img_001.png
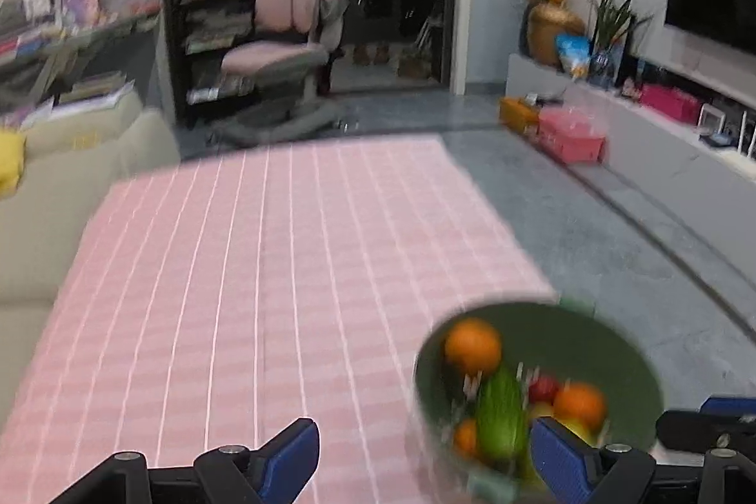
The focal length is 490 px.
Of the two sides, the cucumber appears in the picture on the right.
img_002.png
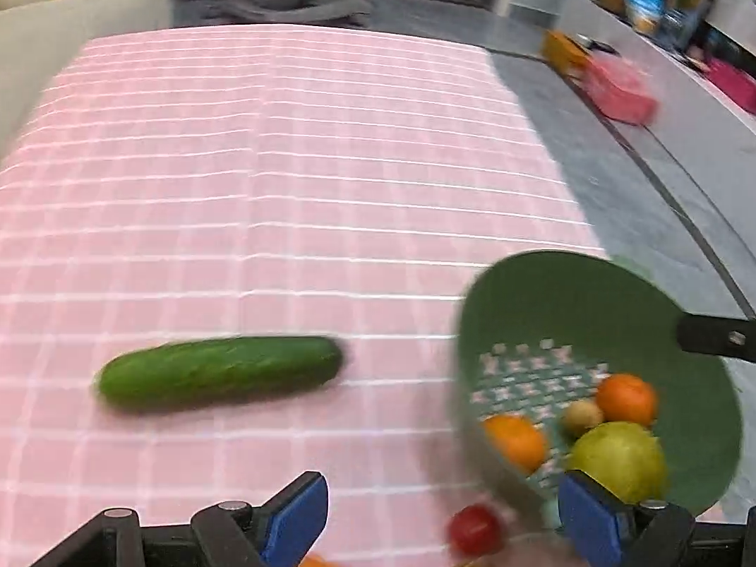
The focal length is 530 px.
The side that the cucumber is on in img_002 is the left.
